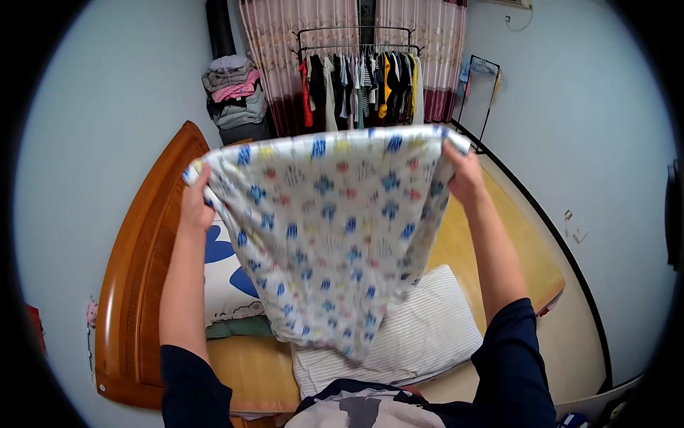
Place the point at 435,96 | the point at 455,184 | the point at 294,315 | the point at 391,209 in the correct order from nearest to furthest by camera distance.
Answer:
the point at 455,184 < the point at 391,209 < the point at 294,315 < the point at 435,96

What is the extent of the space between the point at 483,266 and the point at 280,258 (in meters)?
0.437

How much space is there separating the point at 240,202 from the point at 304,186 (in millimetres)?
129

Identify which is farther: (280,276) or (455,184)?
(280,276)

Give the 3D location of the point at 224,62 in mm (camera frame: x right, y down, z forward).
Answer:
(-1097, -1350, 1354)

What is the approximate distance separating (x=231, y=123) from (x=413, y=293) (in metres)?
2.079

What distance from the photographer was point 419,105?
6.447 feet

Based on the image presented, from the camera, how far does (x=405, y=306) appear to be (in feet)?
2.534

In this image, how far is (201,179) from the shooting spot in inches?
12.40

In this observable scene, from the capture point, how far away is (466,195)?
0.341 meters

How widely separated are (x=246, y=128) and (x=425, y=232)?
79.17 inches

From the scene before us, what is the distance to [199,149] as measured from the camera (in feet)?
4.107

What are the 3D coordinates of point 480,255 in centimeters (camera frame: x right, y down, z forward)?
(22.3, 6.7, 32.0)

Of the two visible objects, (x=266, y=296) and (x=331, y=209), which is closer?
(x=331, y=209)

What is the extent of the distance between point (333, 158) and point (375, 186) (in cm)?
10.3

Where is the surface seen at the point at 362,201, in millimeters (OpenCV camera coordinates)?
(29, -28, 456)

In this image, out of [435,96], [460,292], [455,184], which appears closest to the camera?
[455,184]

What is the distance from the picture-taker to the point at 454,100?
268.1 centimetres

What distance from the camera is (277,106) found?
230.3cm

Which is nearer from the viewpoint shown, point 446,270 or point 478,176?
point 478,176

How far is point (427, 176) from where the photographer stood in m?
0.389

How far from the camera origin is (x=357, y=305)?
0.573 metres

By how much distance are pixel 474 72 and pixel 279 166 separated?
299.4 cm
